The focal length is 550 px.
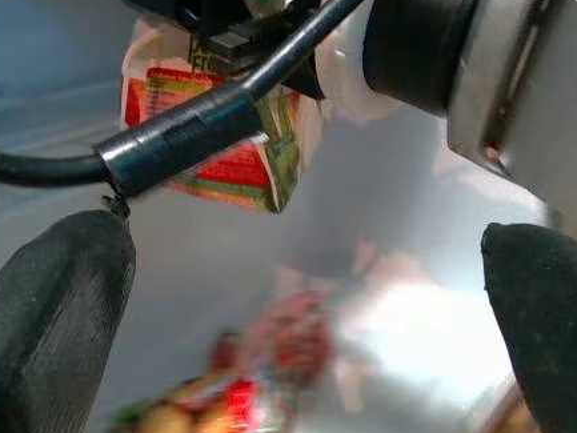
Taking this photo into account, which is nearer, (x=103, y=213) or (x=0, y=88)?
(x=103, y=213)

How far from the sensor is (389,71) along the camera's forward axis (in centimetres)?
12.6

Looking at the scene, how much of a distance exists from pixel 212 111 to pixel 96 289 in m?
0.044

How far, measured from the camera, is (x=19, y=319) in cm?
6.2

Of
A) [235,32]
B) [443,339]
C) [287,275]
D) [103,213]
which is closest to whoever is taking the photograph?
[103,213]

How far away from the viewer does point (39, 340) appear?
6.2cm

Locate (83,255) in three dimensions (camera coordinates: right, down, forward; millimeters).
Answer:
(-29, 5, 75)

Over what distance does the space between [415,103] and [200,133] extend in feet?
0.178

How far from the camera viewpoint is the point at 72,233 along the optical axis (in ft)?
0.259

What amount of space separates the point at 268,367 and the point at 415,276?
0.621 feet

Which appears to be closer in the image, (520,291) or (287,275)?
(520,291)

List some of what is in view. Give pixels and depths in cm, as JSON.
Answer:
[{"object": "snack packet", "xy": [212, 423], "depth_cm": 27.5}]

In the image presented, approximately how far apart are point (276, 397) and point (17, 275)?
0.777ft

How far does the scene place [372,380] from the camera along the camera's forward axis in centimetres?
35.4

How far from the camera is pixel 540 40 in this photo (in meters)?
0.102

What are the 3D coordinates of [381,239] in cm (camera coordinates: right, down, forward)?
(7.8, 1.9, 46.0)

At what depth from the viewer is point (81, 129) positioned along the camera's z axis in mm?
306

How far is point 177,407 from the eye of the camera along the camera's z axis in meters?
0.288
